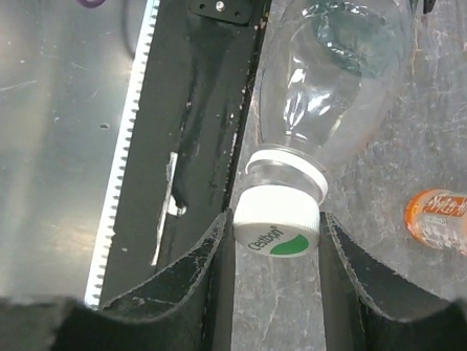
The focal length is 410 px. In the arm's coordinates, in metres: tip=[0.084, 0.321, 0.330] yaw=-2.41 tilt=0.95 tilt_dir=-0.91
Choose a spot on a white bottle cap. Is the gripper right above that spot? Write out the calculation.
White bottle cap: at (276, 218)
Where the gripper would land: (279, 223)
Error right in the picture ~ -0.003 m
Error up in the picture ~ 0.003 m
Picture right, in the arm's axes = (cos(yaw), sin(yaw)) = (cos(-2.41), sin(-2.41)) = (-0.744, -0.668)
Picture up, in the arm's axes = (-sin(yaw), cos(yaw)) = (0.668, -0.744)
Move = error right * picture right + error up * picture up = -0.003 * (-0.744, -0.668) + 0.003 * (0.668, -0.744) = (0.004, 0.000) m
New position = tip + move = (0.084, 0.321) + (0.004, 0.000) = (0.088, 0.321) m
Distance to move = sqrt(0.004**2 + 0.000**2) = 0.004 m
Lined up (within 0.02 m)? 0.004 < 0.02, so yes
